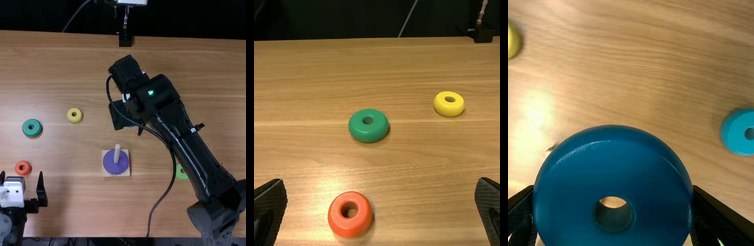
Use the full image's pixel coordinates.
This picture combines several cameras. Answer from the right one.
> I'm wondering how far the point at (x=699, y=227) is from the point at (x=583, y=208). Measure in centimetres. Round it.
4 centimetres
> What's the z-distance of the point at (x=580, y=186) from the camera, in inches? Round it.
3 inches
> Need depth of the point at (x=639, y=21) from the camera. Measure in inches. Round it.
10 inches
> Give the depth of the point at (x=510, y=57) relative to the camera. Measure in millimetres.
239 millimetres
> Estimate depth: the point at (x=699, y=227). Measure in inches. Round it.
3 inches
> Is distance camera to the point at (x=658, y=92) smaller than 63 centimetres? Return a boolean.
true
